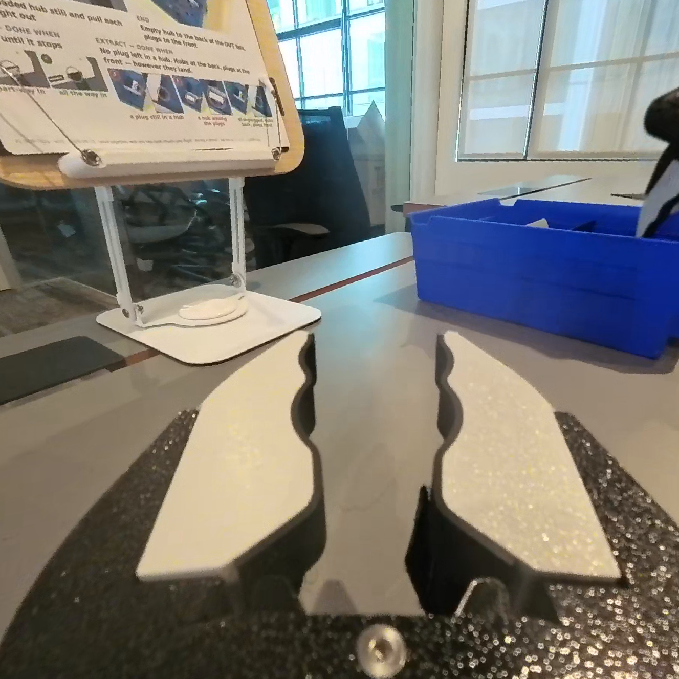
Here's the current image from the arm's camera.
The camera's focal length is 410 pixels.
I need to know: is the point at x=289, y=155 nearer the camera than the point at x=601, y=72 is? Answer in JSON.

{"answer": true}

Find the distance between the point at x=39, y=527 and the camera. (in m) Answer in JSON.

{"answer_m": 0.22}

how much further back is the point at x=323, y=52 compared to the point at x=575, y=147
(in m) Answer in JSON.

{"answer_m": 1.36}

In this picture, how far from the camera is the point at x=175, y=137 in m? Answer in JSON.

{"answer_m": 0.41}

From the point at x=323, y=52, how far is the point at x=601, y=72 in m? Answer in JSON.

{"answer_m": 3.02}

